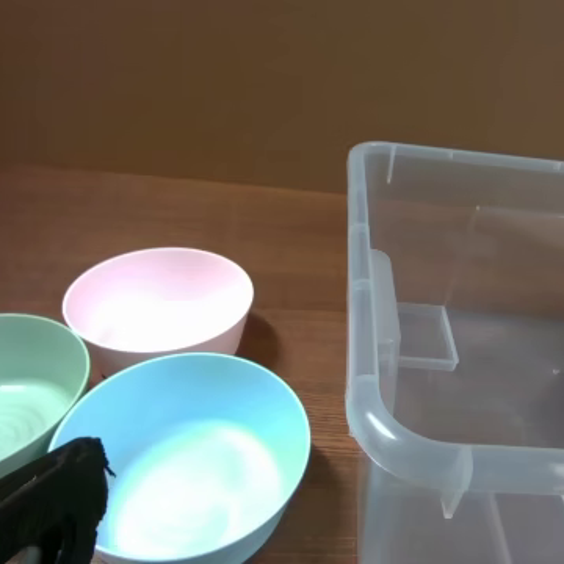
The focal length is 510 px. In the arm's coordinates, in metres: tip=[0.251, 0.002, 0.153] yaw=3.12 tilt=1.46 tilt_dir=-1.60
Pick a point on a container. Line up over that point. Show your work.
Container: pixel (486, 232)
Spot straight below the gripper: below the picture
Gap right in the picture ≈ 0.111 m
Gap up in the picture ≈ 0.289 m
Picture right, in the arm's axes = (cos(yaw), sin(yaw)) = (cos(3.12), sin(3.12)) = (-1.000, 0.022)
Picture up, in the arm's axes = (-sin(yaw), cos(yaw)) = (-0.022, -1.000)
Move = gap right × picture right + gap up × picture up = 0.111 × (-1.000, 0.022) + 0.289 × (-0.022, -1.000) = (-0.117, -0.287) m
Goal = tip + move = (0.251, 0.002) + (-0.117, -0.287) = (0.134, -0.285) m
Length of the move = √((-0.117)² + (-0.287)²) = 0.310 m
Already lined up (within 0.02 m)? 0.310 ≥ 0.02, so no
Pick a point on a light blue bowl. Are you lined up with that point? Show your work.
Light blue bowl: pixel (198, 417)
Spot straight below the gripper: below the picture
Gap right in the picture ≈ -0.075 m
Gap up in the picture ≈ 0.145 m
Picture right, in the arm's axes = (cos(yaw), sin(yaw)) = (cos(3.12), sin(3.12)) = (-1.000, 0.022)
Picture up, in the arm's axes = (-sin(yaw), cos(yaw)) = (-0.022, -1.000)
Move = gap right × picture right + gap up × picture up = -0.075 × (-1.000, 0.022) + 0.145 × (-0.022, -1.000) = (0.072, -0.147) m
Goal = tip + move = (0.251, 0.002) + (0.072, -0.147) = (0.323, -0.145) m
Length of the move = √(0.072² + (-0.147)²) = 0.164 m
Lined up (within 0.02 m)? 0.164 ≥ 0.02, so no
